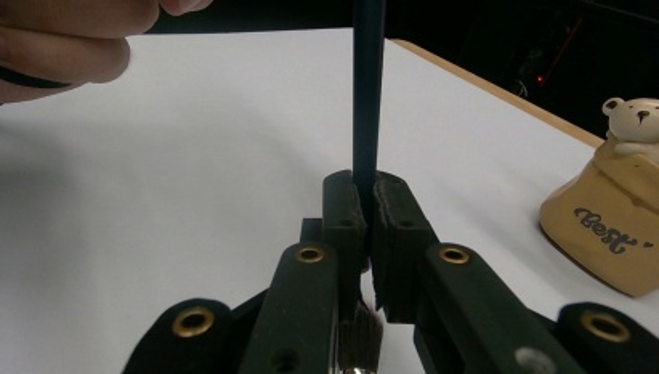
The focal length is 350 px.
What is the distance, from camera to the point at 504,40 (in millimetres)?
1390

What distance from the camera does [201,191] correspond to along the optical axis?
8.91 inches

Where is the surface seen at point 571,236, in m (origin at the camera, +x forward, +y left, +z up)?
(0.219, -0.154, -0.032)

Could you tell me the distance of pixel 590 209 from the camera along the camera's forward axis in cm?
20.6

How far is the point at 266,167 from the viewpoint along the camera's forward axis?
0.256m

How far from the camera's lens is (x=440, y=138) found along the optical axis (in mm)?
330

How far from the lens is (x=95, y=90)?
0.300m

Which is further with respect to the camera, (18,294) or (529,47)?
(529,47)

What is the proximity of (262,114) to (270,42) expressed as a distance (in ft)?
0.628

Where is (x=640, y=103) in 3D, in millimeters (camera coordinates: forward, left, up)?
(183, -165, 44)

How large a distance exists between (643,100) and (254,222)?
0.739 feet

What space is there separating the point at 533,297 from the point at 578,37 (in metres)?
1.918

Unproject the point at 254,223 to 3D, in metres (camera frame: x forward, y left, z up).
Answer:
(0.211, 0.046, -0.022)

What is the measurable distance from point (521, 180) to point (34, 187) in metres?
0.352

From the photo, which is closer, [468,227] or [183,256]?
[183,256]

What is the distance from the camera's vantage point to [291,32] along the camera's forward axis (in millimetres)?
501

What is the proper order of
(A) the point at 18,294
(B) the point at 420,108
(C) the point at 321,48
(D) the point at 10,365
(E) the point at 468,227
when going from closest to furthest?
(D) the point at 10,365 < (A) the point at 18,294 < (E) the point at 468,227 < (B) the point at 420,108 < (C) the point at 321,48

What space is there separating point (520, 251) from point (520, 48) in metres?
1.772

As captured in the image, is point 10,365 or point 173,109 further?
point 173,109

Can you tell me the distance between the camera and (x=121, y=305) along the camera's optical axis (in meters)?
0.160

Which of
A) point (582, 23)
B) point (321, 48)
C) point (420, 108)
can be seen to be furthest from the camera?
point (582, 23)

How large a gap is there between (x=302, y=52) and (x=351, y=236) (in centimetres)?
41.6

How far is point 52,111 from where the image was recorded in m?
0.267
